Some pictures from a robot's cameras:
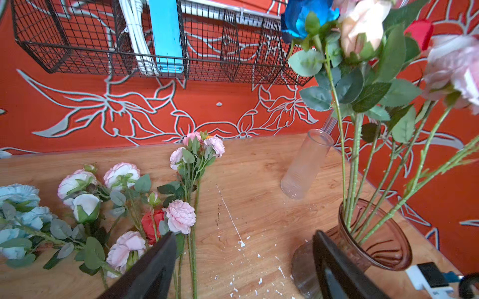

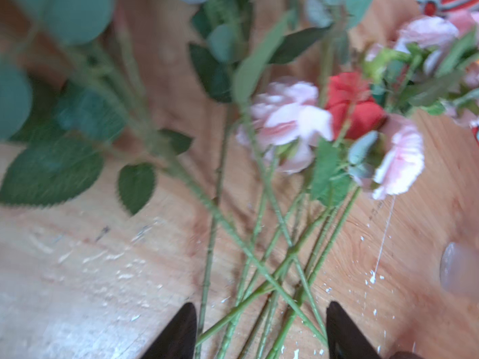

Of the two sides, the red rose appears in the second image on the right.
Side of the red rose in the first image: left.
